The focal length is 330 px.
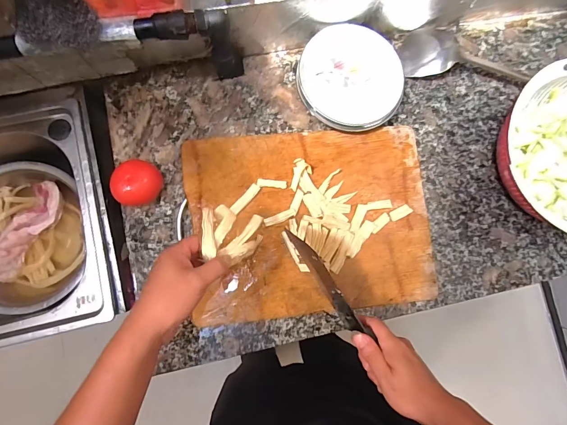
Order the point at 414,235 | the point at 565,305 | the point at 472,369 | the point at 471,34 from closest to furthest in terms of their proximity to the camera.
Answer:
1. the point at 414,235
2. the point at 471,34
3. the point at 565,305
4. the point at 472,369

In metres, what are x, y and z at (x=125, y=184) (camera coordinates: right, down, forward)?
(-0.233, -0.041, 0.486)

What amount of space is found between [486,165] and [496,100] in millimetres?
126

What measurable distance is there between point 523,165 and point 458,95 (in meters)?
0.172

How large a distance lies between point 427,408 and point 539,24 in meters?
0.716

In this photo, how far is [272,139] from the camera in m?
0.544

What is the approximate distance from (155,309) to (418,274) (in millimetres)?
409

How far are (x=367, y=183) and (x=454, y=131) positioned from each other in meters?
0.201

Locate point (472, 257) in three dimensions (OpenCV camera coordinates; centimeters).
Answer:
(32.5, 7.8, 56.8)

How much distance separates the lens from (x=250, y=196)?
523mm

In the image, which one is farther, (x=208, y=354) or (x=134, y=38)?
(x=208, y=354)

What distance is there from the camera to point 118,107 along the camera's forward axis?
1.787 feet

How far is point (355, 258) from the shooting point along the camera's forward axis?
53.4 centimetres

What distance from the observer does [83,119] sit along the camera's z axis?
549 mm

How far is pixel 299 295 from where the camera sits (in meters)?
0.519

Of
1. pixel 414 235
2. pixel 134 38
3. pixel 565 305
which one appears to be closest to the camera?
pixel 134 38

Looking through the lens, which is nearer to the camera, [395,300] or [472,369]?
[395,300]

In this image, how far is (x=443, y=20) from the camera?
0.590 metres

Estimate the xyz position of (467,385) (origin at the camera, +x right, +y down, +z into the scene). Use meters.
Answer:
(0.815, 0.766, 1.462)

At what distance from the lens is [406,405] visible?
35.9cm

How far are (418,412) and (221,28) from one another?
531mm

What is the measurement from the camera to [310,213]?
0.535 meters

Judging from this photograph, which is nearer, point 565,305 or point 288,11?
point 288,11
